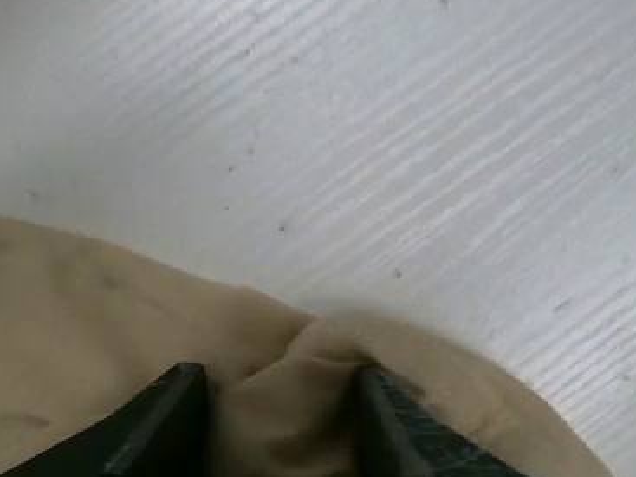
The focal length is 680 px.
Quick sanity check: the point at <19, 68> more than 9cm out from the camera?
yes
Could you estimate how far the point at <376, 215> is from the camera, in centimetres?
~15.7cm
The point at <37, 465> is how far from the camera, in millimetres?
~86mm
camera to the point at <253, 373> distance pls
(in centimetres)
~14.6cm
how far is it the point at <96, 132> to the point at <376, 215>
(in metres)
~0.066m
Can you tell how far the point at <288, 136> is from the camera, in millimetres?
~155mm
